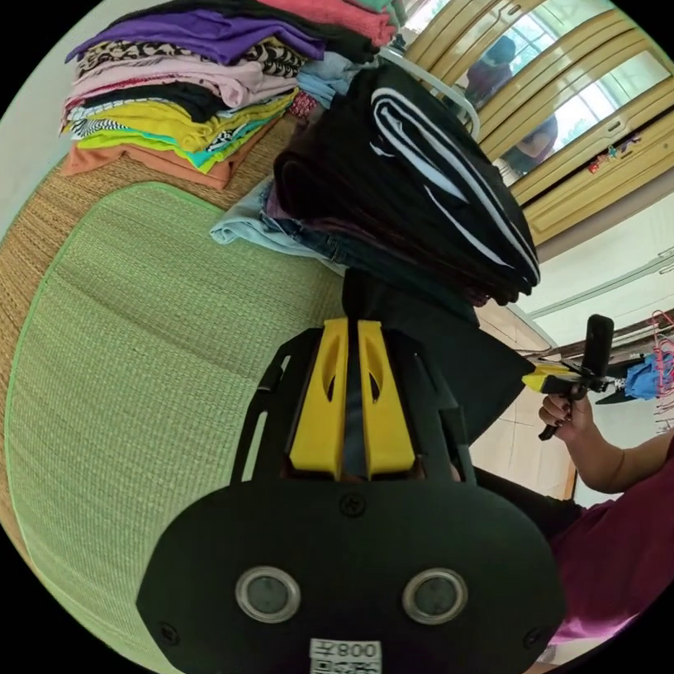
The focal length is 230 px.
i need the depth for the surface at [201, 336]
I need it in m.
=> 0.415 m
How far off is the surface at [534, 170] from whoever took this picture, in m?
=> 1.072 m
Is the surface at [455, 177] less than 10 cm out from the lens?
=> no
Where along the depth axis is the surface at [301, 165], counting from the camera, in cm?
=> 29.1 cm
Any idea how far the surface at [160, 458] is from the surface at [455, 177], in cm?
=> 72.1 cm
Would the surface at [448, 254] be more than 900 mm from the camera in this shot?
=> no
